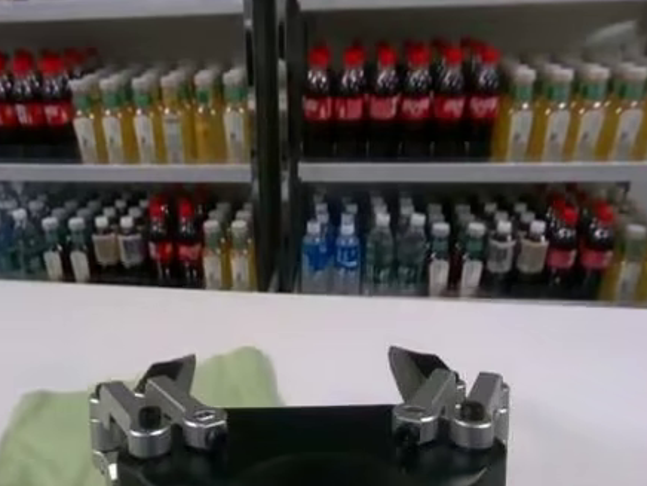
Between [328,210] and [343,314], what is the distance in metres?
0.93

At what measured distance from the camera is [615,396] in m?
0.34

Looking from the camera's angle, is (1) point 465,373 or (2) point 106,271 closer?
(1) point 465,373

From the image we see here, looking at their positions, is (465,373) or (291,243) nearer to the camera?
(465,373)

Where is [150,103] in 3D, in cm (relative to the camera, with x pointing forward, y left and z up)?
(112.4, 40.4, 32.5)

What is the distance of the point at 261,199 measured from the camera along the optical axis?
1.08m

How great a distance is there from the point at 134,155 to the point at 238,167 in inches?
10.42

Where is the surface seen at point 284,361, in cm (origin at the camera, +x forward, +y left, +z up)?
(36.4, 3.0, -8.9)

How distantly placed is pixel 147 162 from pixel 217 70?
0.28m

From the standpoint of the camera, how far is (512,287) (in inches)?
48.20

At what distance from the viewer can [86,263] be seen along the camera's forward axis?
1250 mm

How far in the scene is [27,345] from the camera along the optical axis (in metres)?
0.37

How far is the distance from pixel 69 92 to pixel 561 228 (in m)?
1.19

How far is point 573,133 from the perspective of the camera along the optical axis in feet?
3.64

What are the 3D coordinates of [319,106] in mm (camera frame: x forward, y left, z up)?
(1096, 11, 300)

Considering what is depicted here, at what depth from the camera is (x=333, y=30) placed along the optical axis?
1278mm

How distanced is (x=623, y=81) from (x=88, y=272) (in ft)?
4.34

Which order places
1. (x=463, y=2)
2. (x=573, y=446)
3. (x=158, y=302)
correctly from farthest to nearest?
1. (x=463, y=2)
2. (x=158, y=302)
3. (x=573, y=446)

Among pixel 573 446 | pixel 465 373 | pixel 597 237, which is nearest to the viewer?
pixel 573 446

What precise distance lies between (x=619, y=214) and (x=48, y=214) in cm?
145.9

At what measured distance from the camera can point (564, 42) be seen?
1.34 meters

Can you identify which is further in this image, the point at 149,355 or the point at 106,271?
the point at 106,271

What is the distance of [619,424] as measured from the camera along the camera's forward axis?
32.1 centimetres
